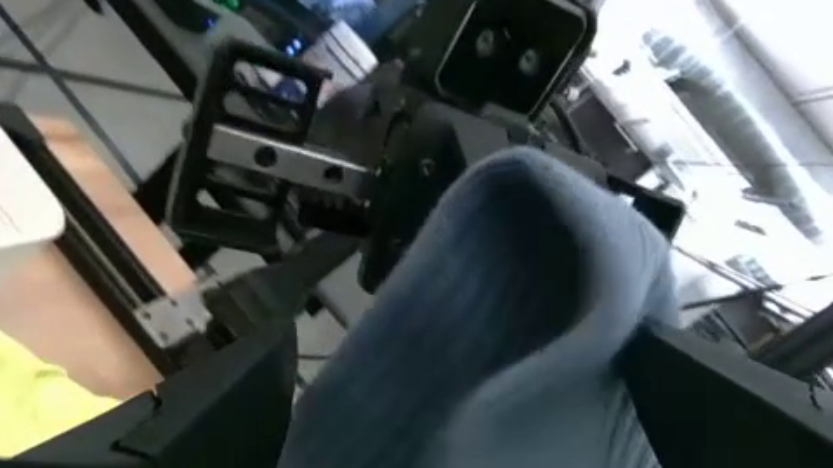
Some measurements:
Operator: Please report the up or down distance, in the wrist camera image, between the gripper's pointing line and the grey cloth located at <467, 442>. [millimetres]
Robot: 10 mm down.
